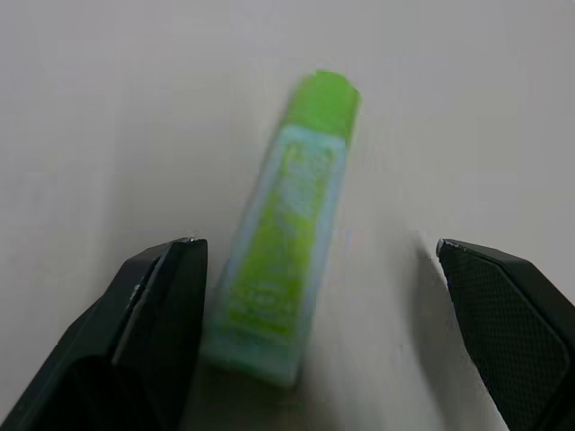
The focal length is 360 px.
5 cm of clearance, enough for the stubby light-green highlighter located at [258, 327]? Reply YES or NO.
YES.
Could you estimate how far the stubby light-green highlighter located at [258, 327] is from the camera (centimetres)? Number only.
8.0
